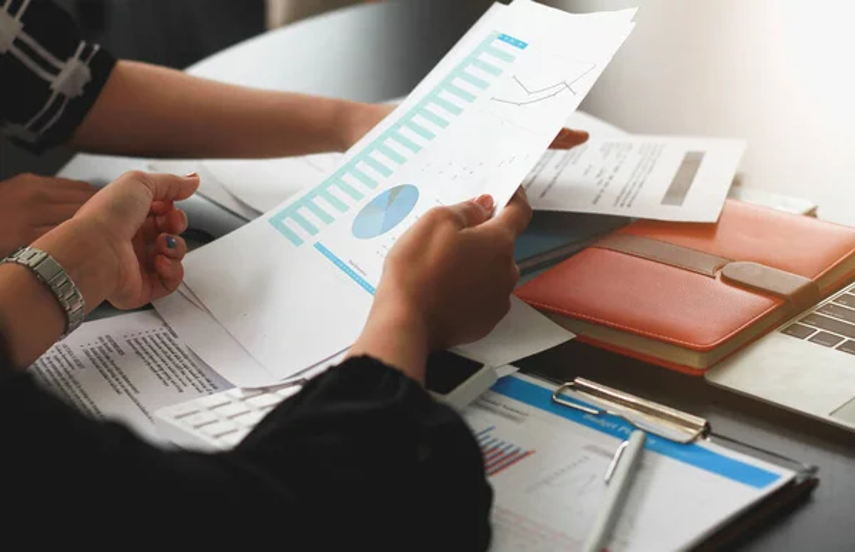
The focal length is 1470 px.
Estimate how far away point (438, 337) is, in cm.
98.2
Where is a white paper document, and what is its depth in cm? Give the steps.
Position in the image: (639, 179)
Endpoints: (525, 184), (736, 173)
Apparent size = sqrt((736 - 525)^2 + (184 - 173)^2) = 211 px
True size: about 18.1 cm
Depth = focal length * true size / apparent size = 1470 * 18.1 / 211 = 126.1 cm
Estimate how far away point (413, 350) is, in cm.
93.3
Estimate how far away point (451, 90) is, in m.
1.157
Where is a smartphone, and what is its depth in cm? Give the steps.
Position in the image: (456, 378)
Endpoints: (426, 372), (492, 384)
Apparent size = sqrt((492 - 426)^2 + (384 - 372)^2) = 67 px
True size: about 4.4 cm
Depth = focal length * true size / apparent size = 1470 * 4.4 / 67 = 96.5 cm
